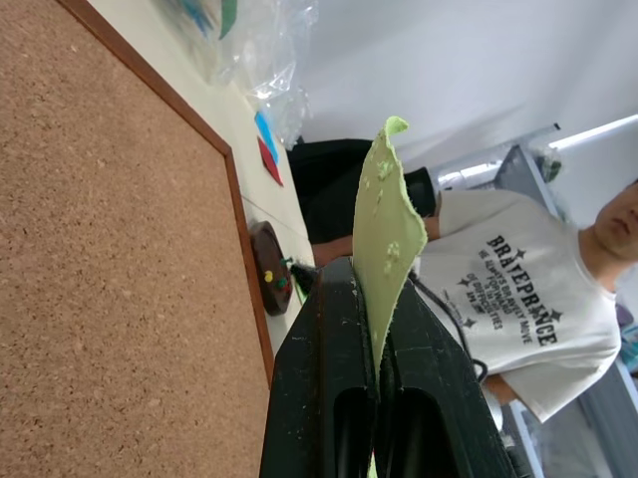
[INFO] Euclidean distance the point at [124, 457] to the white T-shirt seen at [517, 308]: 853mm.
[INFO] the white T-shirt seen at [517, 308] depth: 839mm.
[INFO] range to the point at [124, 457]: 151mm.
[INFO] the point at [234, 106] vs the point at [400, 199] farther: The point at [234, 106].
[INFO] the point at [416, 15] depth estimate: 909mm.
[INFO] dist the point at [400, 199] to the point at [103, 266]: 151mm.
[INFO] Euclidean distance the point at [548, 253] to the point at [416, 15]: 622mm.
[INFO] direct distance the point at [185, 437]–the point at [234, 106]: 372mm.
